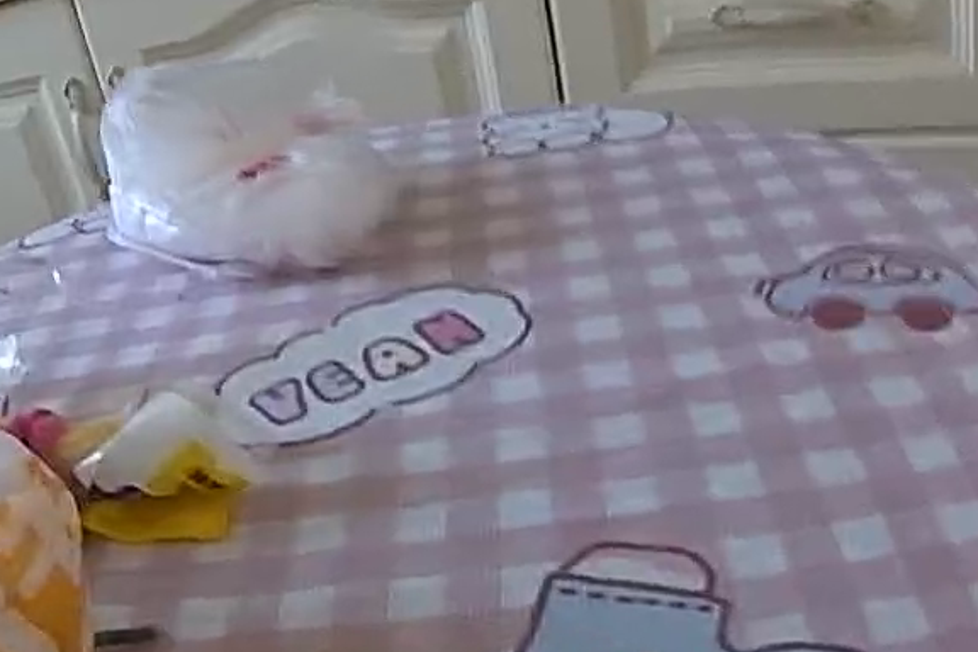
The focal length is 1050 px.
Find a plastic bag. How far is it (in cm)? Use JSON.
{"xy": [223, 174], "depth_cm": 34.3}
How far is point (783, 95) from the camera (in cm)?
76.6
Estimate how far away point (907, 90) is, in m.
0.73
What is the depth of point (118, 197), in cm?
36.2
